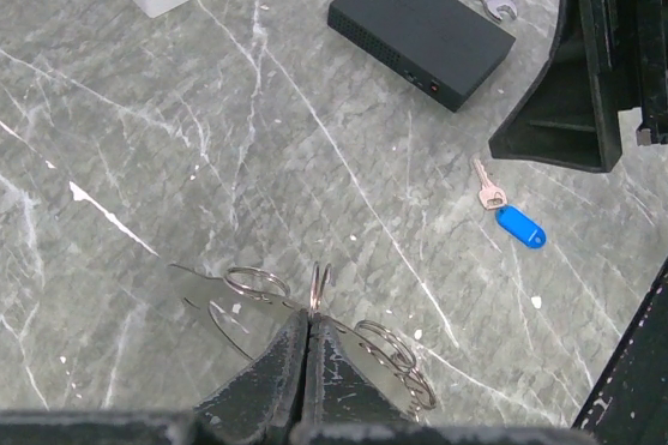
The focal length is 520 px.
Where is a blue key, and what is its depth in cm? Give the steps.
Position in the image: (510, 217)
Opposite edges: (499, 210), (544, 244)
Size in the image = √((544 − 499)² + (244 − 210)²) = 56 px
Physical size ≈ 4.8 cm
Distance from the camera = focal length × physical size / size in the image = 520 × 4.8 / 56 = 44.6 cm
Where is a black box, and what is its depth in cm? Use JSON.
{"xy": [393, 13], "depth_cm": 49.8}
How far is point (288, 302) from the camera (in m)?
0.403
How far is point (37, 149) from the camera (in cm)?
43.1
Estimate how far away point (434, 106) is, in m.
0.494
